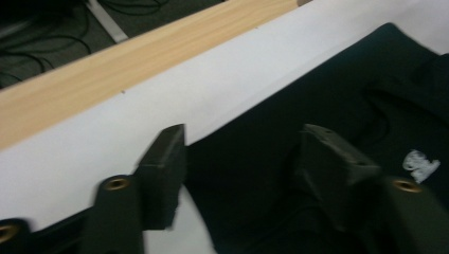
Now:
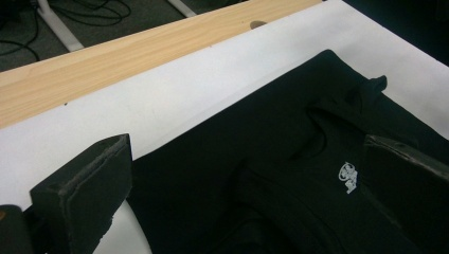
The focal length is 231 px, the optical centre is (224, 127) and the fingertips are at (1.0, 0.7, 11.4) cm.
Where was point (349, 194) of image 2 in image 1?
[420, 184]
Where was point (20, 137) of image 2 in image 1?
[89, 123]
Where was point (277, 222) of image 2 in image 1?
[336, 211]
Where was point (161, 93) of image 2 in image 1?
[210, 79]
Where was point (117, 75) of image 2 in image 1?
[166, 62]
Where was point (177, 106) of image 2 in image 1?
[226, 91]
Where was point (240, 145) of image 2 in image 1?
[293, 131]
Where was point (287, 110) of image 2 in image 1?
[342, 93]
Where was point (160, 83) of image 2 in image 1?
[208, 68]
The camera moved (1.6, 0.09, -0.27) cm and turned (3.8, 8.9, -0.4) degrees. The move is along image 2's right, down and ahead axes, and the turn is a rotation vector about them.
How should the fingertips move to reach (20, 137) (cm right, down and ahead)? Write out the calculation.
Match in image 1: (89, 123)
Lens distortion: small, but the shift is too small to rely on once the turn is undone
Depth ≈ 20.7 cm
Right of the camera ≈ -18.5 cm
Down from the camera ≈ 0.9 cm
From the fingertips = (right, down, depth) - fingertips = (-18.5, 0.9, 20.7) - (1.0, 0.7, 11.4) = (-19.5, 0.2, 9.3) cm
Between the fingers? no
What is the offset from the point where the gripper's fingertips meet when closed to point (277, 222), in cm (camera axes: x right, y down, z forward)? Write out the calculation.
Match in image 1: (336, 211)
Lens distortion: small
With the camera's turn undone = (336, 211) rotated by (-3.8, -8.9, 0.4) degrees = (296, 224)
Shift in x = 296 - 277 = 19 px
Pixels from centre = 296 - 224 = 72 px
Depth = (focal length × move right - pixels from centre × move ahead) / shift = (231 × 1.6 - 72 × (-0.27)) / 19 = (369.6 - (-19.44)) / 19 = 389.04 / 19 = 20.5 cm
Right of the camera ≈ 4.8 cm
Down from the camera ≈ 8.6 cm
From the fingertips = (right, down, depth) - fingertips = (4.8, 8.6, 20.5) - (1.0, 0.7, 11.4) = (3.8, 7.9, 9.1) cm
Between the fingers? no
